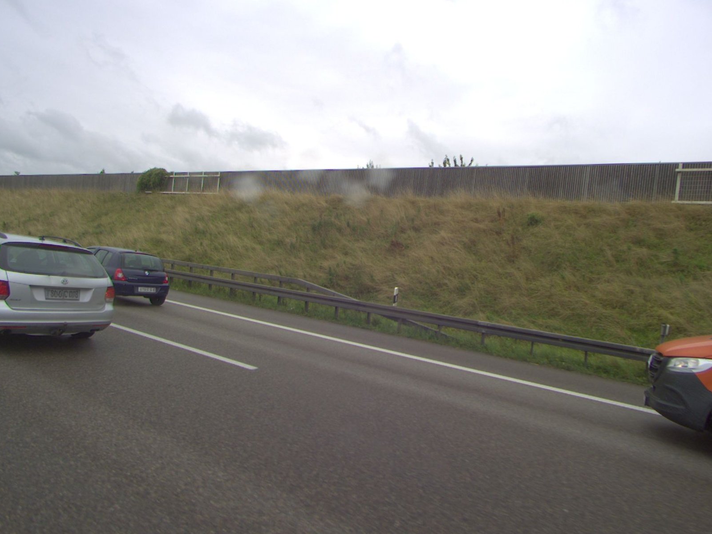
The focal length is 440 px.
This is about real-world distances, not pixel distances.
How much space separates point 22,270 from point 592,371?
1118cm

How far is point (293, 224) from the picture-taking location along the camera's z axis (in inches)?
1026

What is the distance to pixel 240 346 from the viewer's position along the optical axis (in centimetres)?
801

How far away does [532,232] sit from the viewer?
63.8ft

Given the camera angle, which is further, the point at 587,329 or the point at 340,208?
the point at 340,208

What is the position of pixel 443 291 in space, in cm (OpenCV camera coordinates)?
(354, 95, 1752)

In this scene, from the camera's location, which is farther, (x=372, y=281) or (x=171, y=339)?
(x=372, y=281)

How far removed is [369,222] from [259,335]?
14862mm

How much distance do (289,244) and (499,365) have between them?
16.4m

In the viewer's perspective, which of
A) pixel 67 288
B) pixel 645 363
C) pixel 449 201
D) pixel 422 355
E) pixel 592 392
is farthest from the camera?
pixel 449 201

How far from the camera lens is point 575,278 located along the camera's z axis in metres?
15.8

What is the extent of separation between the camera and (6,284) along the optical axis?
4.90 meters

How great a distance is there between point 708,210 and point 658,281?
5976 mm

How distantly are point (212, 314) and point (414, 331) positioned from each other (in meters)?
5.76

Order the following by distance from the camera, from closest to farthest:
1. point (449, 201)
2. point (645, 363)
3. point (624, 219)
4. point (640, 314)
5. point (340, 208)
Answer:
point (645, 363) < point (640, 314) < point (624, 219) < point (449, 201) < point (340, 208)

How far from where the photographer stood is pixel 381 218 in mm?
23838

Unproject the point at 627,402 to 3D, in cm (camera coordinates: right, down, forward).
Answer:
(468, 225, 732)

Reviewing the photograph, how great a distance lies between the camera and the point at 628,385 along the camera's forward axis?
9.05 m

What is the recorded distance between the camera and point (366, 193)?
2817 centimetres

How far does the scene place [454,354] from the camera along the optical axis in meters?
10.4

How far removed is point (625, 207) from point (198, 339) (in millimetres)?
19802

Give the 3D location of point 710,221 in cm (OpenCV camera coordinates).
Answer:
(1461, -181, 1749)

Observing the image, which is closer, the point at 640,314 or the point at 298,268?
the point at 640,314
